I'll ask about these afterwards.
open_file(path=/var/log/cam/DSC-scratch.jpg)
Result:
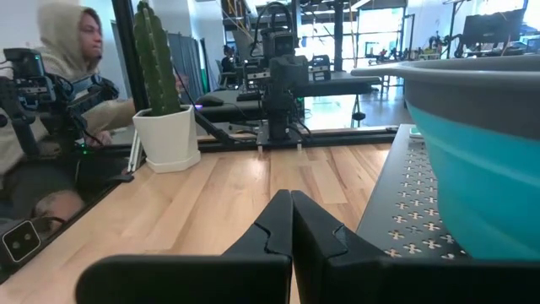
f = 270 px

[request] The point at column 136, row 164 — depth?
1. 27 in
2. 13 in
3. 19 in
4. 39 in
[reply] 1. 27 in
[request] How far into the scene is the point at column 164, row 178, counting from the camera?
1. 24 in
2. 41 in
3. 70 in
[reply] 1. 24 in
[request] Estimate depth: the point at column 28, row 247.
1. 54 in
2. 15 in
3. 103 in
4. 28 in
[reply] 2. 15 in
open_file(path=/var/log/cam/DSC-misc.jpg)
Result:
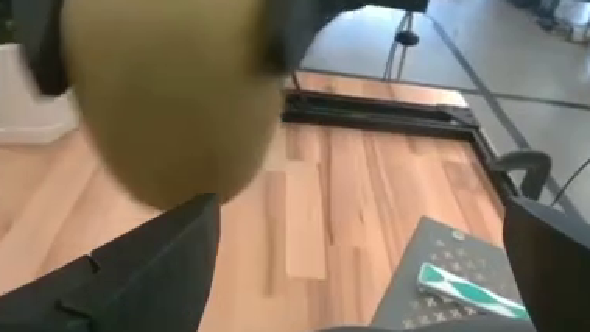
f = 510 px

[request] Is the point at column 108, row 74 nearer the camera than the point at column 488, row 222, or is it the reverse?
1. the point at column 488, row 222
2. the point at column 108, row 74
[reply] 2. the point at column 108, row 74
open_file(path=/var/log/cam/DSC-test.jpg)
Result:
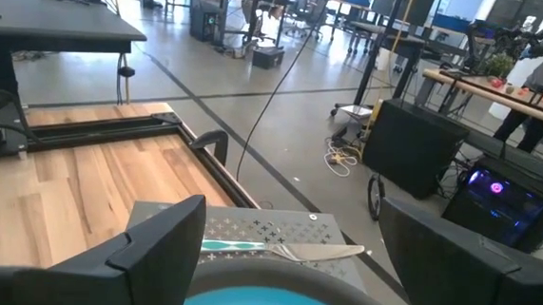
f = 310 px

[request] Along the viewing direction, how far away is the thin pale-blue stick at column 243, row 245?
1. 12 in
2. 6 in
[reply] 1. 12 in
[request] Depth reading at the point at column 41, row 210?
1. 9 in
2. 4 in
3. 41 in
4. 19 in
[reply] 4. 19 in
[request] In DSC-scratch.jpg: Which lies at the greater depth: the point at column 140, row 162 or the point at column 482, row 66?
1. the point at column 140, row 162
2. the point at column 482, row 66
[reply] 1. the point at column 140, row 162
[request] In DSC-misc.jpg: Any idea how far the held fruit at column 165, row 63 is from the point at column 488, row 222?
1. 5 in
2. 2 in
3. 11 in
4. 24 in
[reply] 4. 24 in
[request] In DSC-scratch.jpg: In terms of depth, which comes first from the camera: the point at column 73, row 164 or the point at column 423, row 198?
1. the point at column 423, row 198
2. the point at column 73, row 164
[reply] 1. the point at column 423, row 198
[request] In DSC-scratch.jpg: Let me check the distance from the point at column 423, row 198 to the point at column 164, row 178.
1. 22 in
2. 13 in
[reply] 1. 22 in
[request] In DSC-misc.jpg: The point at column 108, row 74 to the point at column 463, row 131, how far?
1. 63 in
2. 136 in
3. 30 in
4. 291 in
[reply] 3. 30 in
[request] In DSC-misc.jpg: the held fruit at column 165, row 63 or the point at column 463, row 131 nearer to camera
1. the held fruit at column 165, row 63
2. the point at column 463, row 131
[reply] 1. the held fruit at column 165, row 63
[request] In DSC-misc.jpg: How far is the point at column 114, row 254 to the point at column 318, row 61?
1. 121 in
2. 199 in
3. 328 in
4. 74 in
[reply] 1. 121 in
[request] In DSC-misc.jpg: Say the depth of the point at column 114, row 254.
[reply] 3 in
